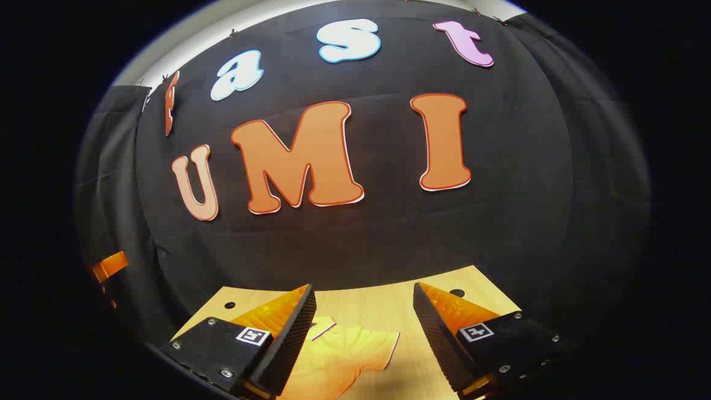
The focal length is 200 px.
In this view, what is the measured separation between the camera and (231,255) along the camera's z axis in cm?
60.7

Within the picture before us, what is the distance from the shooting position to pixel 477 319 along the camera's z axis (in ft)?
0.235

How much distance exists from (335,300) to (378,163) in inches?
20.60

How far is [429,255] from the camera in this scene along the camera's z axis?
0.572 m

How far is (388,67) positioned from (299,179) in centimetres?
44.2

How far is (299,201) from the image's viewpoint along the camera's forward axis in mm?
534

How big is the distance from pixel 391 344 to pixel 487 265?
48.5cm

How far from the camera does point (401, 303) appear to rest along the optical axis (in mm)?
510

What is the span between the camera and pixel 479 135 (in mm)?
450

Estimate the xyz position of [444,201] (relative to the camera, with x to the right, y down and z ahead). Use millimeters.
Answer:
(250, 4, 509)

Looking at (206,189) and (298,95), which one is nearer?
(298,95)

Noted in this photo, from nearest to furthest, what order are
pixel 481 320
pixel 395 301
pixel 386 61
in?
pixel 481 320 < pixel 386 61 < pixel 395 301

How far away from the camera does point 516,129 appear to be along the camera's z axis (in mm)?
426

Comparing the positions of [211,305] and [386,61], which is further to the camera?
[211,305]

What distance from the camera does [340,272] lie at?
0.609m

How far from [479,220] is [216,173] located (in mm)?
869

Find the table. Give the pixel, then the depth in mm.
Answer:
(387, 309), 496 mm

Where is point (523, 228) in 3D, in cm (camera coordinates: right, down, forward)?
(60.7, 11.4, 50.5)
